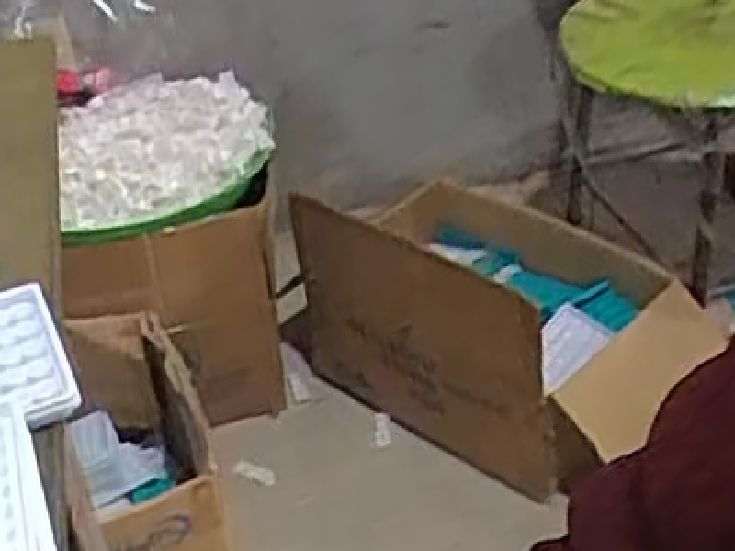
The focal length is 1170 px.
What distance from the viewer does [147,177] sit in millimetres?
1376

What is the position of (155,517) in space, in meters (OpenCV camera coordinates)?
(-0.183, 0.208, 1.012)

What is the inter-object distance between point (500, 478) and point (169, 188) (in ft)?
1.73

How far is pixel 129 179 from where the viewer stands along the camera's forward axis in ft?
4.52

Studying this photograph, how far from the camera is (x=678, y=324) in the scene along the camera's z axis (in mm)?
1390

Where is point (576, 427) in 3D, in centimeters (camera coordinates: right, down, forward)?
(22.3, 16.2, 126.5)

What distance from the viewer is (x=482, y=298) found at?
1.44m

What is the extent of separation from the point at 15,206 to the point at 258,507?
66.5cm

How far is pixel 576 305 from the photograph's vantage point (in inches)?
55.67

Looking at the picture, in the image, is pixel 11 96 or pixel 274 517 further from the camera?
pixel 274 517

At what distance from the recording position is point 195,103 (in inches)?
58.64

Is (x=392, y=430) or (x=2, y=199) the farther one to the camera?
(x=392, y=430)

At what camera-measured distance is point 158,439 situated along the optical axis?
1.30 m

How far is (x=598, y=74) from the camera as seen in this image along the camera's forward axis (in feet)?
4.30

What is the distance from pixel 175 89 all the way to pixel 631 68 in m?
0.58

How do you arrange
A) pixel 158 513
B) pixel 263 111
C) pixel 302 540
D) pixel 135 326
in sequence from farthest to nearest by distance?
pixel 263 111 > pixel 302 540 > pixel 135 326 > pixel 158 513

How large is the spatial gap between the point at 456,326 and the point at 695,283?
289mm

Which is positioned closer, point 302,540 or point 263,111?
point 302,540

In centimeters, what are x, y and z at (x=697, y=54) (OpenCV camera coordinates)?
(37.5, -25.2, 134.0)

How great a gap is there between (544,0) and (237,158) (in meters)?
0.49

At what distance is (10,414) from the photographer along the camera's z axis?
0.49 metres

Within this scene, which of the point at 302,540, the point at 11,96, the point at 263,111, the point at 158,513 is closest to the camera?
the point at 11,96

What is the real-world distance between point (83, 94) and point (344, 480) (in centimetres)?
59.8
